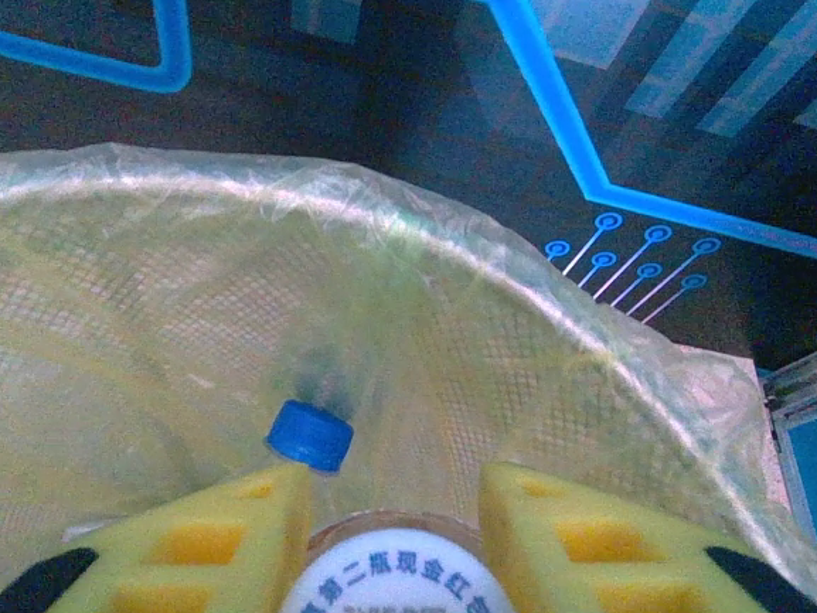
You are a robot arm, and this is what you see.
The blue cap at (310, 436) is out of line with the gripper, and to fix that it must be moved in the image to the right.
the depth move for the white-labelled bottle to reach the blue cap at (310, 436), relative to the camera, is farther
